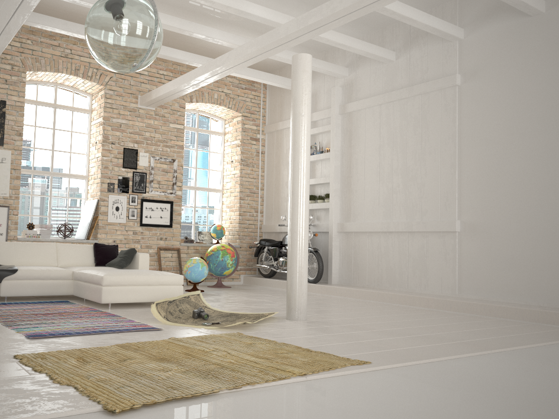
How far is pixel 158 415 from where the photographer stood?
2.55 meters

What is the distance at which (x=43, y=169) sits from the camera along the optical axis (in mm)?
9398

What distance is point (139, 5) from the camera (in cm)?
313

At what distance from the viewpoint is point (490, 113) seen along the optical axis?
8.14 m

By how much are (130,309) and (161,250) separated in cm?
389

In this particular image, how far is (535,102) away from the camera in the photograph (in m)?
7.68

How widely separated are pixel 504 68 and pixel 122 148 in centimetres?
642

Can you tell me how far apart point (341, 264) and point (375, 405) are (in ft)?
23.3

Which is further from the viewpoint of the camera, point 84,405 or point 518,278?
point 518,278

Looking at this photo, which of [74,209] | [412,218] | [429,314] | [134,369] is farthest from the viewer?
[74,209]

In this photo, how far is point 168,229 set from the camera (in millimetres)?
10306

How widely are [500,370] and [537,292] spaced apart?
381 centimetres

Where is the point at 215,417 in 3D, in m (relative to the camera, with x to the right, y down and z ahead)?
(-0.31, 1.03, 2.58)

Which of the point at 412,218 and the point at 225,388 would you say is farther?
the point at 412,218

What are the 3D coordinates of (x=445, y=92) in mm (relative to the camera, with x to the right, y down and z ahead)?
(2563, -1829, 8689)

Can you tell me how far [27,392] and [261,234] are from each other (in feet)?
30.2

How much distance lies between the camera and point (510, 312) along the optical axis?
7.13 meters

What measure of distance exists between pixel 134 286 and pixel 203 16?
5069 millimetres

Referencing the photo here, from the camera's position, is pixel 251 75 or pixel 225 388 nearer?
pixel 225 388

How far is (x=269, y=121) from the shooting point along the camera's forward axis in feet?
39.4

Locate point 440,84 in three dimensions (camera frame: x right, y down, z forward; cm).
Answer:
(249, -195, 869)

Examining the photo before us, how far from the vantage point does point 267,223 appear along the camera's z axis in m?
11.8

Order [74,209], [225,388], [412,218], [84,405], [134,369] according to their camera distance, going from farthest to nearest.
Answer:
[74,209] > [412,218] > [134,369] > [225,388] > [84,405]
